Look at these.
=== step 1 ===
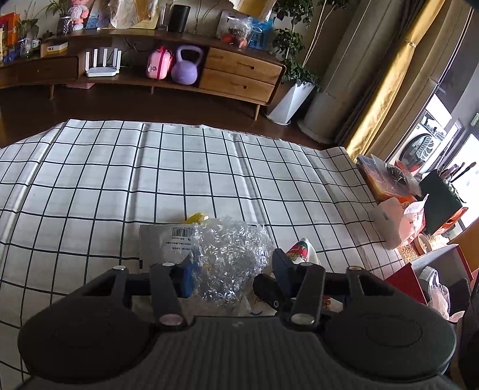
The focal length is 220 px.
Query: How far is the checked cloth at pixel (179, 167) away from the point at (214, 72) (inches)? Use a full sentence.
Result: The actual distance between the checked cloth at pixel (179, 167) and the point at (214, 72) is close to 47.0 inches.
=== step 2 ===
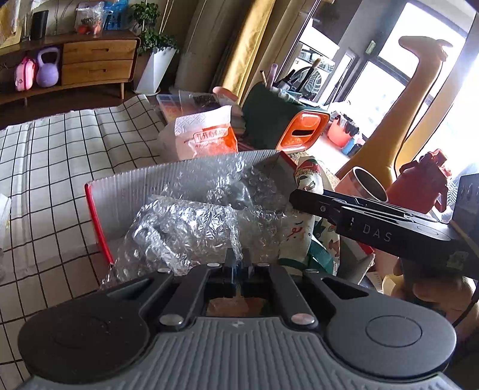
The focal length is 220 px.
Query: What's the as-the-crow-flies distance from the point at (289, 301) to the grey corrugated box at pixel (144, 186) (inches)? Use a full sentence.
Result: The distance separating the point at (289, 301) and the grey corrugated box at pixel (144, 186) is roughly 7.9 inches.
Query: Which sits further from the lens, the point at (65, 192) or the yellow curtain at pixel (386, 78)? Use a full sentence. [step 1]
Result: Between the yellow curtain at pixel (386, 78) and the point at (65, 192), the greater distance from the camera belongs to the yellow curtain at pixel (386, 78).
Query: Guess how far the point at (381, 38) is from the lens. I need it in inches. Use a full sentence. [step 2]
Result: Looking through the camera, the point at (381, 38) is about 69.5 inches away.
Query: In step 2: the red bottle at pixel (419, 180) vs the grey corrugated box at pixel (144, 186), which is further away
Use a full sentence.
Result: Of the red bottle at pixel (419, 180) and the grey corrugated box at pixel (144, 186), the one with the larger depth is the red bottle.
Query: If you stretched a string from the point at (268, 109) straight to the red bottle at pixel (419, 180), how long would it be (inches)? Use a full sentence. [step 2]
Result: Going straight from the point at (268, 109) to the red bottle at pixel (419, 180) covers 13.8 inches.
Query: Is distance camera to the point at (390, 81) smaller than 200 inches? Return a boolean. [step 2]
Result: True
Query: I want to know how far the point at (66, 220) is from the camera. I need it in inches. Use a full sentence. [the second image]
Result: The distance from the camera to the point at (66, 220) is 9.4 inches.
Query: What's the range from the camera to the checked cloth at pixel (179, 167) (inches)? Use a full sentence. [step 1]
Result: The distance between the lens and the checked cloth at pixel (179, 167) is 12.9 inches.
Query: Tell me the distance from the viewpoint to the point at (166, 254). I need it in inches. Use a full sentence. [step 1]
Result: The scene depth at the point at (166, 254) is 7.7 inches.
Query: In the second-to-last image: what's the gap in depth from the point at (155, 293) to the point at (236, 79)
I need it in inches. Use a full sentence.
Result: The difference in camera distance, the point at (236, 79) minus the point at (155, 293), is 48.9 inches.
